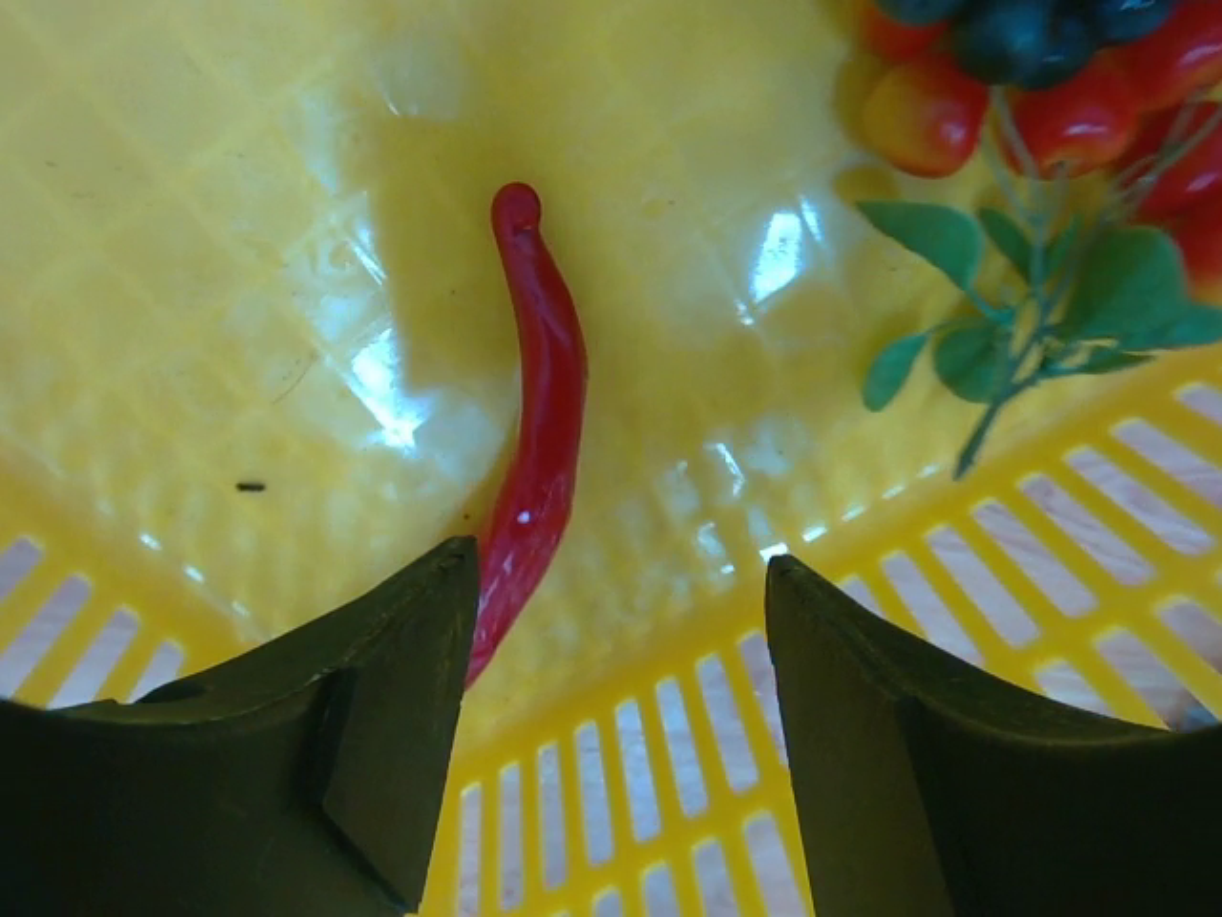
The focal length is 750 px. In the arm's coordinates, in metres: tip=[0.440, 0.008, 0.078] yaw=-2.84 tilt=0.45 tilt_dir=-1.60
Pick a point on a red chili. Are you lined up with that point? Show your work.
Red chili: at (520, 539)
Going straight down, the gripper lands at: (592, 445)
Offset right in the image ≈ -0.020 m
Offset up in the image ≈ -0.014 m
Image right, in the arm's axes = (cos(yaw), sin(yaw)) = (cos(-2.84), sin(-2.84)) = (-0.955, -0.297)
Image up, in the arm's axes = (-sin(yaw), cos(yaw)) = (0.297, -0.955)
Move = offset right × image right + offset up × image up = -0.020 × (-0.955, -0.297) + (-0.014) × (0.297, -0.955) = (0.015, 0.019) m
New position = tip + move = (0.440, 0.008) + (0.015, 0.019) = (0.455, 0.027) m
Length of the move = √(0.015² + 0.019²) = 0.024 m
Lined up (within 0.02 m)? 0.024 ≥ 0.02, so no
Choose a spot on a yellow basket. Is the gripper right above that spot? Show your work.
Yellow basket: at (252, 287)
Going straight down, the gripper lands at: (592, 445)
Offset right in the image ≈ -0.076 m
Offset up in the image ≈ 0.044 m
Image right, in the arm's axes = (cos(yaw), sin(yaw)) = (cos(-2.84), sin(-2.84)) = (-0.955, -0.297)
Image up, in the arm's axes = (-sin(yaw), cos(yaw)) = (0.297, -0.955)
Move = offset right × image right + offset up × image up = -0.076 × (-0.955, -0.297) + 0.044 × (0.297, -0.955) = (0.086, -0.019) m
New position = tip + move = (0.440, 0.008) + (0.086, -0.019) = (0.526, -0.011) m
Length of the move = √(0.086² + (-0.019)²) = 0.088 m
Lined up (within 0.02 m)? 0.088 ≥ 0.02, so no
